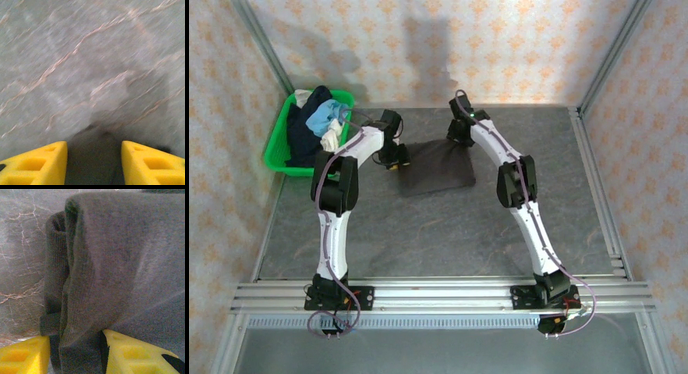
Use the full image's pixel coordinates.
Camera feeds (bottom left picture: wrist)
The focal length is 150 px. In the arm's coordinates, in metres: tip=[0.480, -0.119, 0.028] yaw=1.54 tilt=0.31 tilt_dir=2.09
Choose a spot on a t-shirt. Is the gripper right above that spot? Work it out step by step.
T-shirt: pixel (124, 266)
Spot straight below the gripper: (74, 338)
Gap right in the image ~ 0.028 m
Gap up in the image ~ 0.045 m
Image right, in the arm's axes = (cos(yaw), sin(yaw)) = (cos(1.54), sin(1.54)) = (0.031, 1.000)
Image up, in the arm's axes = (-sin(yaw), cos(yaw)) = (-1.000, 0.031)
Move = gap right * image right + gap up * image up = 0.028 * (0.031, 1.000) + 0.045 * (-1.000, 0.031) = (-0.044, 0.029) m
Target = tip + move = (0.480, -0.119) + (-0.044, 0.029) = (0.436, -0.090) m
Distance to move = sqrt((-0.044)**2 + 0.029**2) = 0.053 m
Lined up (within 0.02 m)? 0.053 >= 0.02, so no
